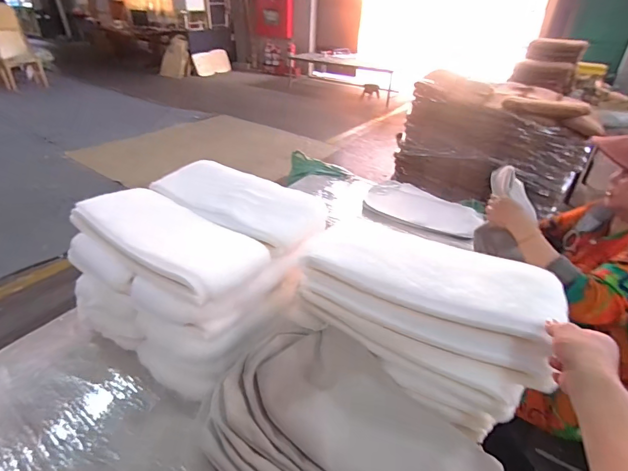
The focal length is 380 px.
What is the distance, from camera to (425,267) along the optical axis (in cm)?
75.7

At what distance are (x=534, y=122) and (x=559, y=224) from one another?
1224 mm

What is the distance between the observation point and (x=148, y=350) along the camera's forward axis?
832 mm

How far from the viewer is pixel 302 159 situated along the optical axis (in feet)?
6.44

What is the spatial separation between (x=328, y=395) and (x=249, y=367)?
166mm

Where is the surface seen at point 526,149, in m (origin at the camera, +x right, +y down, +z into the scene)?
(1.254, -0.510, 2.306)

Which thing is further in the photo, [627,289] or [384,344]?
[627,289]

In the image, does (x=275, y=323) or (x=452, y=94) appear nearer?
(x=275, y=323)

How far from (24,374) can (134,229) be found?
466 mm

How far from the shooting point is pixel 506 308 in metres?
0.64

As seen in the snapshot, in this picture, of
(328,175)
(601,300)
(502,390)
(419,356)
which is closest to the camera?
(502,390)

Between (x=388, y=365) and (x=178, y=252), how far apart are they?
46.7 cm

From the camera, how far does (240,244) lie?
770 mm

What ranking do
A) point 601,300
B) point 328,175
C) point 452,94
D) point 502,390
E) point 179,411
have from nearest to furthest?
point 502,390 < point 179,411 < point 601,300 < point 328,175 < point 452,94

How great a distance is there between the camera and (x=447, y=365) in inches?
27.34

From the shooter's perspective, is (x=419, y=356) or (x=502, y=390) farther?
(x=419, y=356)

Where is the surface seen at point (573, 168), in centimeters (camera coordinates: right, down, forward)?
(149.5, -38.8, 225.8)

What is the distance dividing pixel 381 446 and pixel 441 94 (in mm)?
2321

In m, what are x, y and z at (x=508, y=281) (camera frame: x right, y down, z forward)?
(0.358, 0.085, 0.721)

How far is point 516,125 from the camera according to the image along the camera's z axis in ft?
7.58

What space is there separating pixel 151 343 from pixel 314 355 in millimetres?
356

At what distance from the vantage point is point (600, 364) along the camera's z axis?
1.469 feet

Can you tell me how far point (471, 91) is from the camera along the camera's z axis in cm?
239.9
